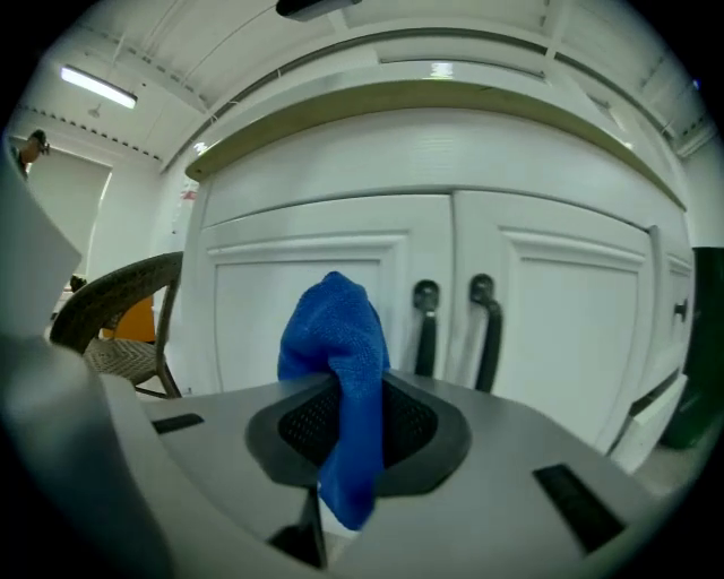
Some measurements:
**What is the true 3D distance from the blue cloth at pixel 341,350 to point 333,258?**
6.9 cm.

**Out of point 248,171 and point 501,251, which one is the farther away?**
Point 248,171.

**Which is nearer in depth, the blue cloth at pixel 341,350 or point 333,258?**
The blue cloth at pixel 341,350.

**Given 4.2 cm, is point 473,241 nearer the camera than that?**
No.

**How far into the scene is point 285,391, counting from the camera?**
6.8 cm.

